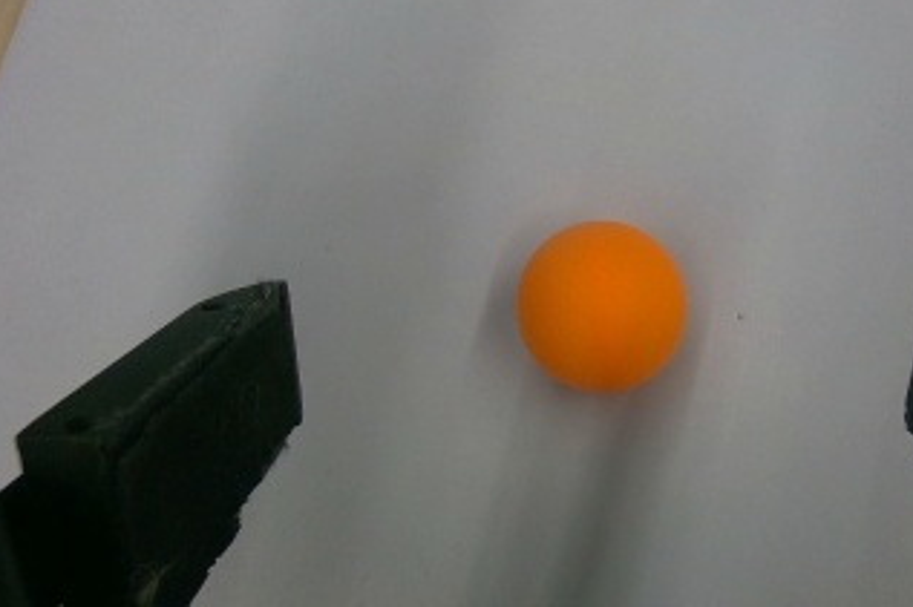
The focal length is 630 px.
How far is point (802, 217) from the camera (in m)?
0.17
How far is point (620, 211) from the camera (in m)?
0.18
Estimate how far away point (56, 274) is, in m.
0.20
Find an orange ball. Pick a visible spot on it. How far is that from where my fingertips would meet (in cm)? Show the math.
Where the fingertips would meet: pixel (600, 303), depth: about 11.4 cm
Orange ball: pixel (600, 289), depth: about 13.8 cm
Forward = object depth - fingertip depth = 13.8 - 11.4 = 2.4 cm
Right of the fingertips: about 0.2 cm
Down from the fingertips: about -0.2 cm
Straight-line distance = sqrt(forward^2 + right^2 + down^2) = sqrt(2.4^2 + 0.2^2 + (-0.2)^2) = 2.4 cm
